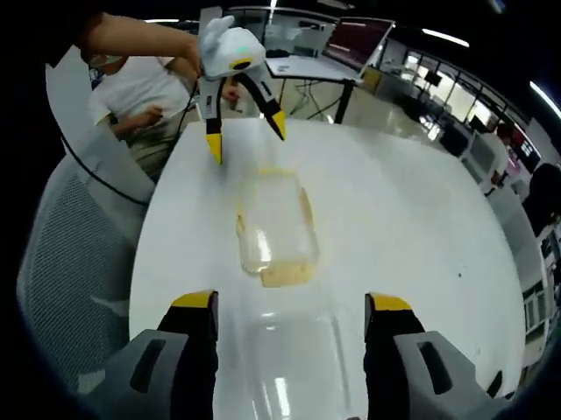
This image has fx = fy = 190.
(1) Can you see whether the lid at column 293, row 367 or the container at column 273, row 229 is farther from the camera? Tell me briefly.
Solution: That's the container.
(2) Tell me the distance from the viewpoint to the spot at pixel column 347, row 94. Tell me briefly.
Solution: Maybe 61.3 centimeters.
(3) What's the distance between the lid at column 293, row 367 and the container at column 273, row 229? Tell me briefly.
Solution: Around 18.9 centimeters.
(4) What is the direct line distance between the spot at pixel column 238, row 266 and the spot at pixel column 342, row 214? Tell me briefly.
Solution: That's roughly 18.2 centimeters.
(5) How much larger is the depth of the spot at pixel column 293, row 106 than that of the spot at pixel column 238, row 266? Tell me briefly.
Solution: 63.3 centimeters, approximately.
